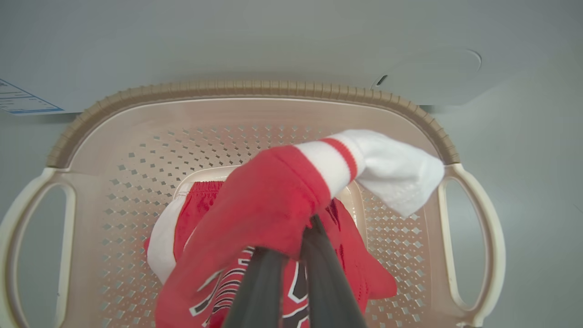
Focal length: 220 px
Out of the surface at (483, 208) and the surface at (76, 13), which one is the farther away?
The surface at (76, 13)
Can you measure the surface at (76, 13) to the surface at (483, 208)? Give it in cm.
26.2 cm
